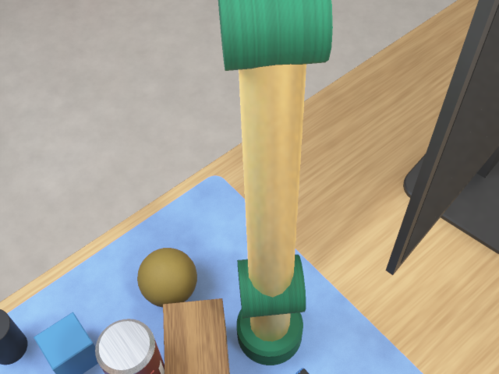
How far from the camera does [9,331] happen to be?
0.653 m

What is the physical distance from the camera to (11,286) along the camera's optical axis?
1.535 meters

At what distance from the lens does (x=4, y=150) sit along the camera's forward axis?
5.822ft

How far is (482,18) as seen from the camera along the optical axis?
337 millimetres

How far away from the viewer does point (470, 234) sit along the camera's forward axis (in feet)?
2.519

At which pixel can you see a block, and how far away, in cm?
[67,347], 64.6 cm

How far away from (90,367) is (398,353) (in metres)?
0.333

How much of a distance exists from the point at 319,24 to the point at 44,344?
468 mm

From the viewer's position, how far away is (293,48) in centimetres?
34.6

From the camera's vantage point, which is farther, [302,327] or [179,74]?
[179,74]

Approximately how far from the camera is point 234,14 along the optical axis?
0.334 metres

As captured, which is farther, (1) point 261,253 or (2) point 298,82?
(1) point 261,253

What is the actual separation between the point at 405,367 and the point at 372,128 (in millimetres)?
335

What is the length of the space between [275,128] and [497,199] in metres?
0.488

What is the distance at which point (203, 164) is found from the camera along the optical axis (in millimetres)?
1736

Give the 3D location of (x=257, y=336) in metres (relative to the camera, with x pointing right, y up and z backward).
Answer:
(0.009, -0.157, -0.665)

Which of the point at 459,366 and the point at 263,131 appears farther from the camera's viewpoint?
the point at 459,366

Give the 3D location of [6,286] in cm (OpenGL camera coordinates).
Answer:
(-58.8, -24.1, -153.5)
